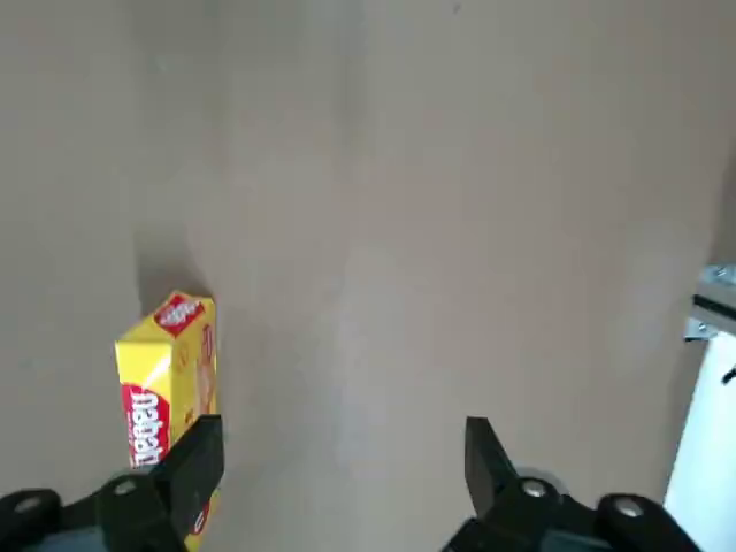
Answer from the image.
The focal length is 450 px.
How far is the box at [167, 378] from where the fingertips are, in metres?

0.183

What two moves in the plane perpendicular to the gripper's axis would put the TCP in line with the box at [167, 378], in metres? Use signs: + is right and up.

(-0.126, -0.029)

